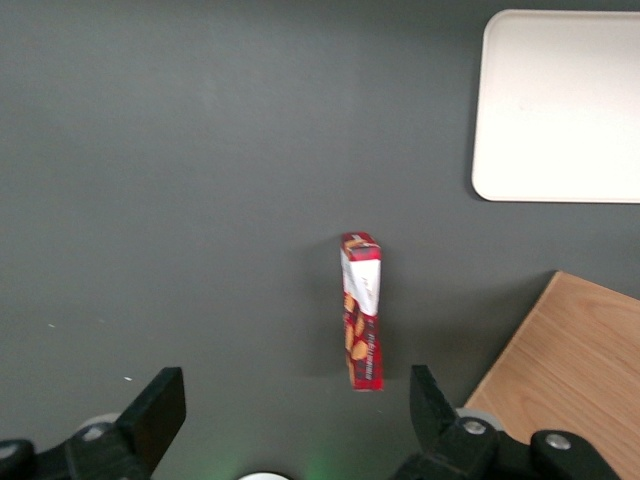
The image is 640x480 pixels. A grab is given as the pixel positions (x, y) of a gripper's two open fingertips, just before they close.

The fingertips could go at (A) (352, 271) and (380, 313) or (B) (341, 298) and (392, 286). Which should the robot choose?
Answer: B

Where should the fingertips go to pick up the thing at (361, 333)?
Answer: [[340, 350], [389, 325]]

